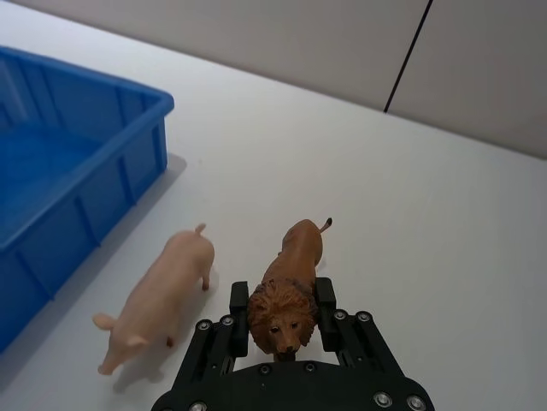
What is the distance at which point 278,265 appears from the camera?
167mm

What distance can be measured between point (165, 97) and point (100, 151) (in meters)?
0.081

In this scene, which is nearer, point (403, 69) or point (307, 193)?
point (307, 193)

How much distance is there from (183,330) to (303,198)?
0.161 meters

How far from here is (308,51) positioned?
1.487ft

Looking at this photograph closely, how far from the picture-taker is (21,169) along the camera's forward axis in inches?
11.41

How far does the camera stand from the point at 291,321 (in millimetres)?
146

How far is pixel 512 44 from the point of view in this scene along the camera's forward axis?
14.60 inches

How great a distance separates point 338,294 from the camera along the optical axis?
25.1 centimetres

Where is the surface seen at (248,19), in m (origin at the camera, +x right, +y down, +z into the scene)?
(-0.032, -0.252, 0.452)

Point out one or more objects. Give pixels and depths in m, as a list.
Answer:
- brown lion [297, 249]: 0.175 m

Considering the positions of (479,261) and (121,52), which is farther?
(121,52)

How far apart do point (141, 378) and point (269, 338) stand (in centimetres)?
9.7

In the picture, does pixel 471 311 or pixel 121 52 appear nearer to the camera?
pixel 471 311

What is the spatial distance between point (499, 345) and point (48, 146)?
1.349 feet

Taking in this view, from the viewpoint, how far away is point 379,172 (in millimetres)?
363

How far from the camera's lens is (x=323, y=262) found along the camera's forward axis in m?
0.270

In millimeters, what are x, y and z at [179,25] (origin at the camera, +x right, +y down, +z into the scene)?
(-135, -264, 488)
